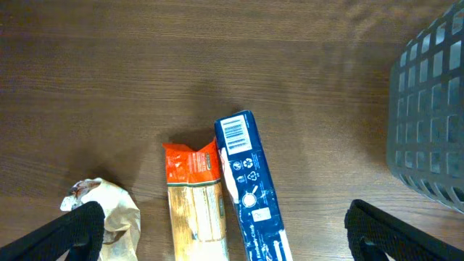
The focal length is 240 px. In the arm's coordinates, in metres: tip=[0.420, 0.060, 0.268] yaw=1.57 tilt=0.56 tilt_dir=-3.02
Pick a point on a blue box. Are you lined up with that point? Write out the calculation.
Blue box: pixel (245, 169)
Spot straight below the gripper: (243, 173)
Error right in the picture: about 0.003 m
Error up in the picture: about 0.006 m
Picture right, in the arm's axes = (cos(yaw), sin(yaw)) = (cos(1.57), sin(1.57)) = (0.001, 1.000)
Picture up, in the arm's axes = (-sin(yaw), cos(yaw)) = (-1.000, 0.001)
Move = error right * picture right + error up * picture up = 0.003 * (0.001, 1.000) + 0.006 * (-1.000, 0.001) = (-0.006, 0.003) m
Target = tip + move = (0.420, 0.060) + (-0.006, 0.003) = (0.414, 0.063) m
Distance to move = sqrt((-0.006)^2 + 0.003^2) = 0.007 m
Lined up (within 0.02 m)? 0.007 < 0.02, so yes
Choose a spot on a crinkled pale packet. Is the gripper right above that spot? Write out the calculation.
Crinkled pale packet: pixel (98, 191)
Spot straight below the gripper: (243, 173)
Error right in the picture: about -0.202 m
Error up in the picture: about -0.030 m
Picture right, in the arm's axes = (cos(yaw), sin(yaw)) = (cos(1.57), sin(1.57)) = (0.001, 1.000)
Picture up, in the arm's axes = (-sin(yaw), cos(yaw)) = (-1.000, 0.001)
Move = error right * picture right + error up * picture up = -0.202 * (0.001, 1.000) + (-0.030) * (-1.000, 0.001) = (0.030, -0.202) m
Target = tip + move = (0.420, 0.060) + (0.030, -0.202) = (0.450, -0.142) m
Distance to move = sqrt(0.030^2 + (-0.202)^2) = 0.204 m
Lined up (within 0.02 m)? 0.204 >= 0.02, so no
